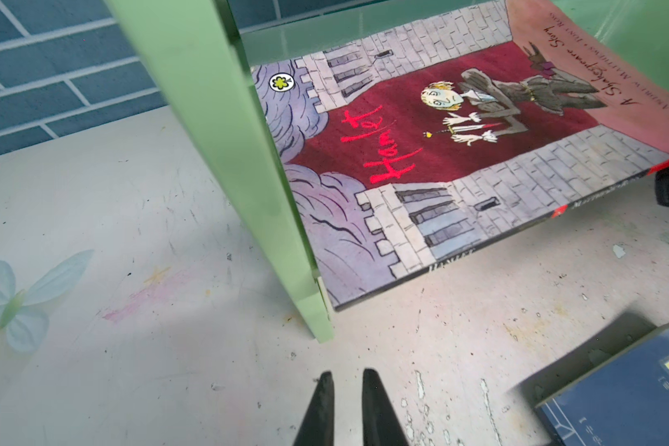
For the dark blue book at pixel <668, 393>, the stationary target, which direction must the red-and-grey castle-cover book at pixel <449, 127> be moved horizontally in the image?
right
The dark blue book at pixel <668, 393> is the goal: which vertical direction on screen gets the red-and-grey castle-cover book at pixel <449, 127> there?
down
